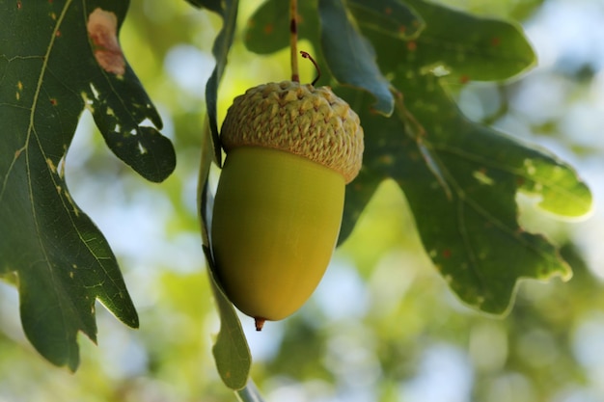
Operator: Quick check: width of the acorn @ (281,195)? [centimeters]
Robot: About 1.5 cm.
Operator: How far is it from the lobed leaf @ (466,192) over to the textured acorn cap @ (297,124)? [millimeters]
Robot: About 57 mm.
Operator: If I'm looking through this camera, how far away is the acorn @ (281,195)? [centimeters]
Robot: About 14.8 cm.
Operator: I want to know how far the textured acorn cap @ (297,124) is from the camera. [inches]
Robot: About 6.0 in.
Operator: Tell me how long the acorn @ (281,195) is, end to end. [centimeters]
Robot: About 2.9 cm.
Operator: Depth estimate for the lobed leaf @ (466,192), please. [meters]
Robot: About 0.203 m.
